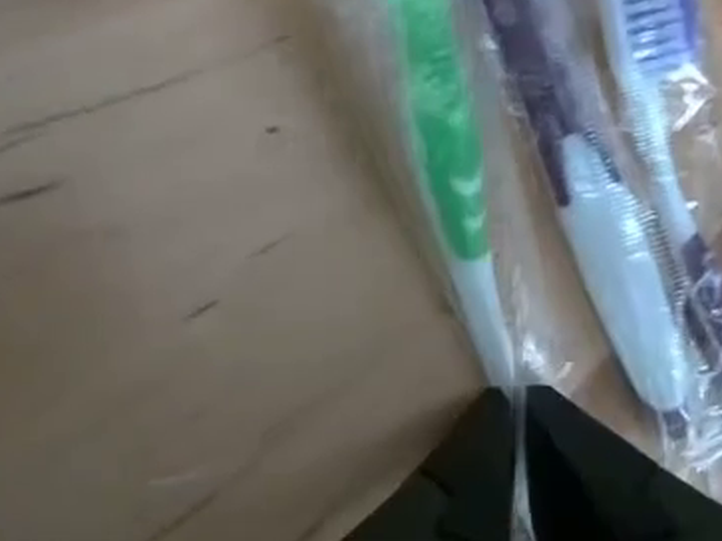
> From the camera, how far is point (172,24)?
3.0 in
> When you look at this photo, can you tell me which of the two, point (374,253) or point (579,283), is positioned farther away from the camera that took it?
point (579,283)
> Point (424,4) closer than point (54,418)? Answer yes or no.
no
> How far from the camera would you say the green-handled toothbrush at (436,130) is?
3.6 in
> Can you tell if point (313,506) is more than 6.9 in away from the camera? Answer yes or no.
no
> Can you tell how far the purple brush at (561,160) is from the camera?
4.2 in
